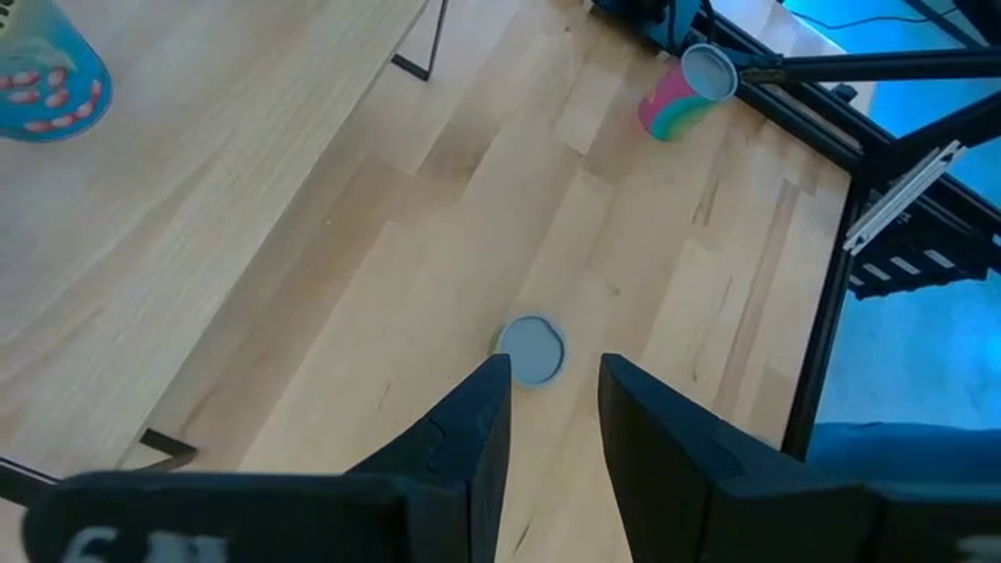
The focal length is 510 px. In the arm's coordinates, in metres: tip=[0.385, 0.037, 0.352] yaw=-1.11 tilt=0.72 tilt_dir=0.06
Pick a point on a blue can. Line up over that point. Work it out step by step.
Blue can: at (53, 72)
Where the gripper would land: (382, 428)
Gap right in the picture ≈ -0.191 m
Gap up in the picture ≈ 0.160 m
Picture right, in the arm's axes = (cos(yaw), sin(yaw)) = (cos(-1.11), sin(-1.11)) = (0.445, -0.896)
Picture up, in the arm's axes = (-sin(yaw), cos(yaw)) = (0.896, 0.445)
Move = gap right × picture right + gap up × picture up = -0.191 × (0.445, -0.896) + 0.160 × (0.896, 0.445) = (0.058, 0.242) m
Target = tip + move = (0.385, 0.037) + (0.058, 0.242) = (0.443, 0.279) m
Length of the move = √(0.058² + 0.242²) = 0.249 m
Lined up already (within 0.02 m)? 0.249 ≥ 0.02, so no
